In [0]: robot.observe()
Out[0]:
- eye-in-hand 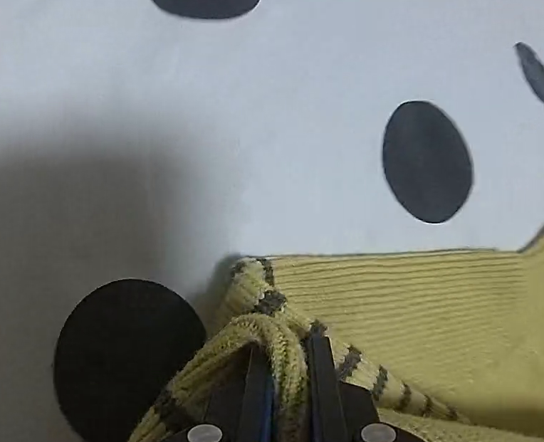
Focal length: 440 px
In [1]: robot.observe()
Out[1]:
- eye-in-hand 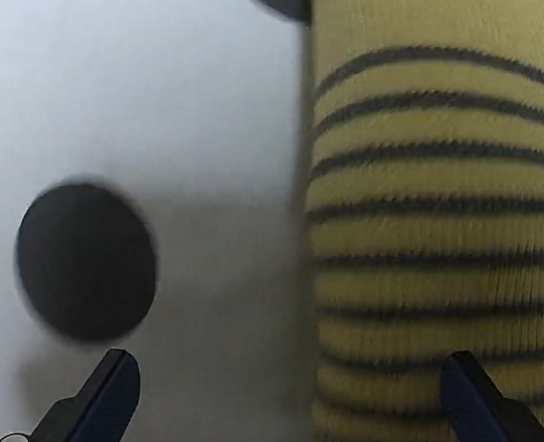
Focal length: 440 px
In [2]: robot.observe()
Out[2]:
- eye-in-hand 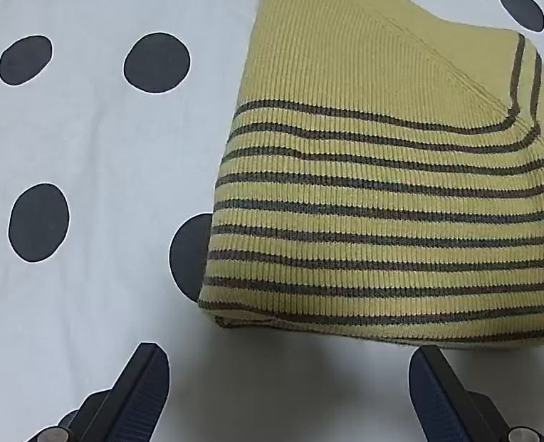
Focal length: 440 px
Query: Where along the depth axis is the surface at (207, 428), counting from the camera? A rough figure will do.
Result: 26 centimeters
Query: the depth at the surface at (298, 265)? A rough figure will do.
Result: 25 centimeters
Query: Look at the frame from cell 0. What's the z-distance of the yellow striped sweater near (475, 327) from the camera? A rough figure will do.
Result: 19 centimeters
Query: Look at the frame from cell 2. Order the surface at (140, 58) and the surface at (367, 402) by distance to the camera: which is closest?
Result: the surface at (367, 402)
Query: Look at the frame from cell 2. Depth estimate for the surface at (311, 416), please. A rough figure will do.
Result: 27 centimeters
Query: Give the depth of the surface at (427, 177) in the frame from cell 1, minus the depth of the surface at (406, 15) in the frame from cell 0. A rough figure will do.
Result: -11 centimeters
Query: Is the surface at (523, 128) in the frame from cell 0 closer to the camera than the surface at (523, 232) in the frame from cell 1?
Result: nope
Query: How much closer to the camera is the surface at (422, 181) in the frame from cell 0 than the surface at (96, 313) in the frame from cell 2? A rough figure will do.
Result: 7 centimeters
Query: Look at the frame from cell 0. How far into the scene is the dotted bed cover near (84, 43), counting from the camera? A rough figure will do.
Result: 17 centimeters
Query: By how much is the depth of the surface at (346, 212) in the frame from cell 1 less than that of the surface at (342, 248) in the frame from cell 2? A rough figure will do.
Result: 10 centimeters
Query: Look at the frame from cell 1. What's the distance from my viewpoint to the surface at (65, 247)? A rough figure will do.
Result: 16 centimeters
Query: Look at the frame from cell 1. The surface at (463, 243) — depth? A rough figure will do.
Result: 14 centimeters
